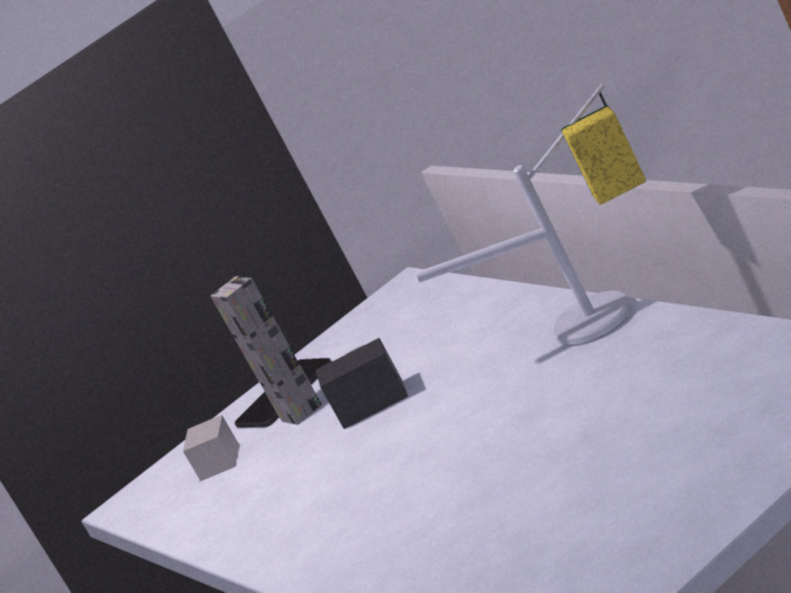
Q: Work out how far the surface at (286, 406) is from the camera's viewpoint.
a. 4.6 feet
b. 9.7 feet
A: b
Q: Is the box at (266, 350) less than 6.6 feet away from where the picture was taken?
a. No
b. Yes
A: a
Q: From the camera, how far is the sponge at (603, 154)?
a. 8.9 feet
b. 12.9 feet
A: a
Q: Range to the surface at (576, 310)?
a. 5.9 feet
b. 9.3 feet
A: b
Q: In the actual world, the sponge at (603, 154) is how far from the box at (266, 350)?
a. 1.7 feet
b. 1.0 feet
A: a
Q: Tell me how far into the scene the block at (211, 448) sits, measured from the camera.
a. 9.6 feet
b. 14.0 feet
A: a
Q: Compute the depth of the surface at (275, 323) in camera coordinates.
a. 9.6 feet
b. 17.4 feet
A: a
